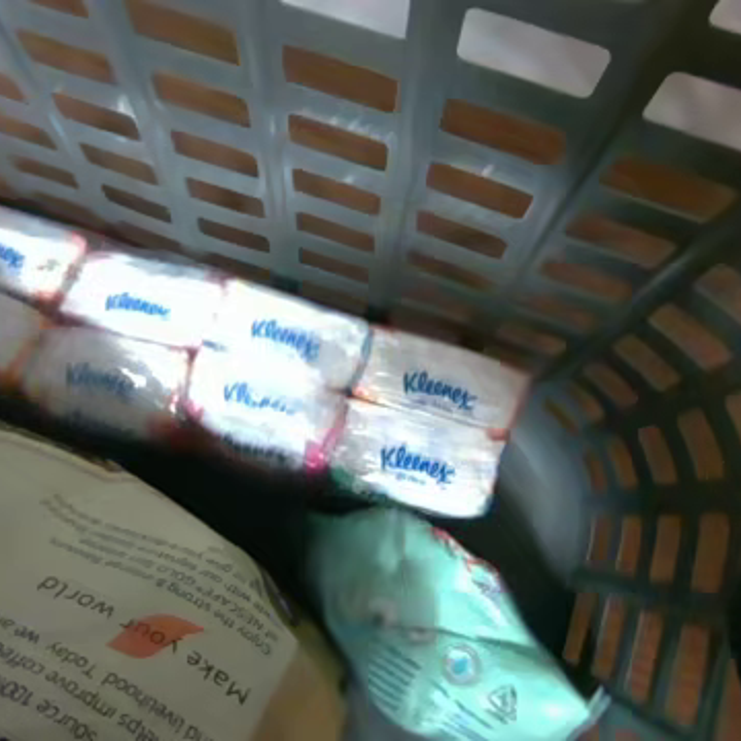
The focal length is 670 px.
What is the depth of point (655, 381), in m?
0.194
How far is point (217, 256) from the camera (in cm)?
22.8
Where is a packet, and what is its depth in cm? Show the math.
Location: (416, 460)
Opposite edges: (338, 441), (494, 479)
Span in pixels = sqrt((494 - 338)**2 + (479 - 441)**2) = 161 px
Physical span ~ 5.1 cm
Depth = focal length * physical span / span in pixels = 670 * 5.1 / 161 = 21.2 cm
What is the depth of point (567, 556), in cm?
25.5
